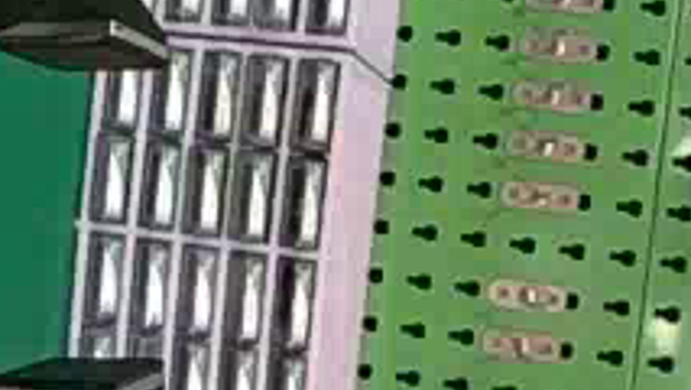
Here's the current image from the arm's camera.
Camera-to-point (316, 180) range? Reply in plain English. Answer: From the look of it, point (316, 180) is 578 mm from the camera.
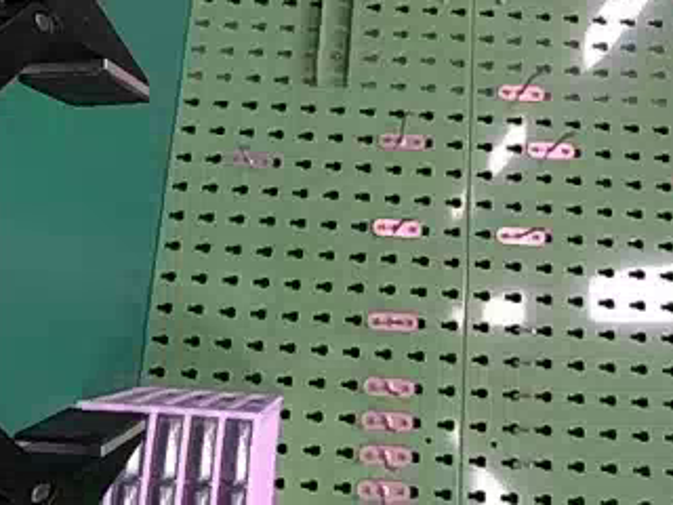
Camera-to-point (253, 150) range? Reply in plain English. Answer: From the look of it, point (253, 150) is 765 mm from the camera.
